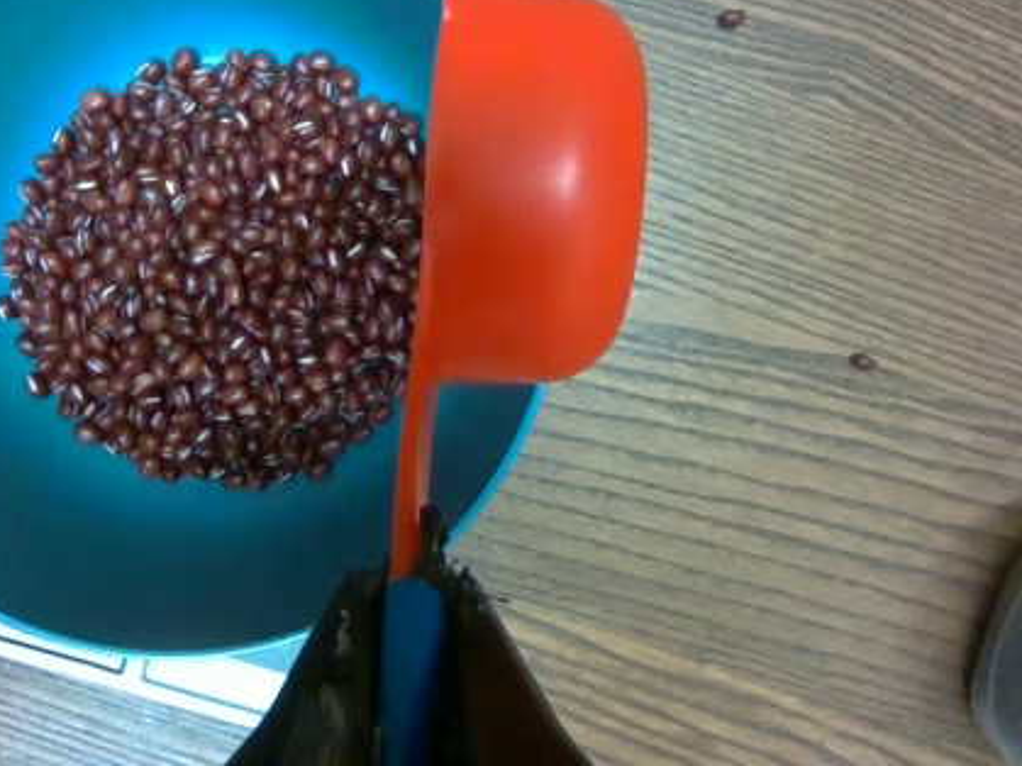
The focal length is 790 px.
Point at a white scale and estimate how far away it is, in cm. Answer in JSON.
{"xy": [225, 689], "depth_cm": 25.9}
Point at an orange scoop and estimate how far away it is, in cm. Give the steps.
Position in the image: (532, 193)
Opposite edges: (419, 278), (628, 297)
Size in pixels = √((628 − 419)² + (297 − 278)²) = 210 px
True size ≈ 2.9 cm
Distance from the camera = focal length × true size / size in pixels = 790 × 2.9 / 210 = 10.9 cm
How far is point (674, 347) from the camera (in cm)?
27.2
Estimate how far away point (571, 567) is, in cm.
27.5
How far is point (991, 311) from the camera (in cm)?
27.4
